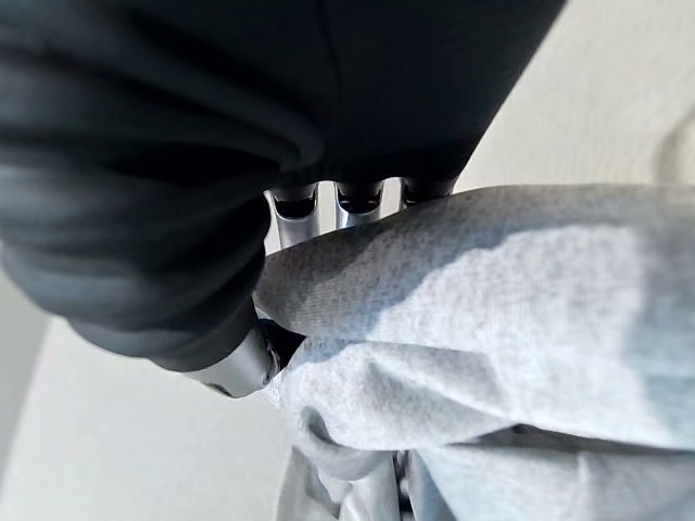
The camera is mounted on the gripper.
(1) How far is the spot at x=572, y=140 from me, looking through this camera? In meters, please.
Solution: Around 0.26 m
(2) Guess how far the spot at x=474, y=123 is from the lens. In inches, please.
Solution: Around 3 in
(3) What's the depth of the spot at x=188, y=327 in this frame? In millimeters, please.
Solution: Around 73 mm
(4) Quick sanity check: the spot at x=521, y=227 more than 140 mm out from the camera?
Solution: No
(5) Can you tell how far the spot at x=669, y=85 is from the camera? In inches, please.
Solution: Around 8 in
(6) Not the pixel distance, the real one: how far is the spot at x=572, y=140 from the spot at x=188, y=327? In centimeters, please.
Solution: Around 30 cm
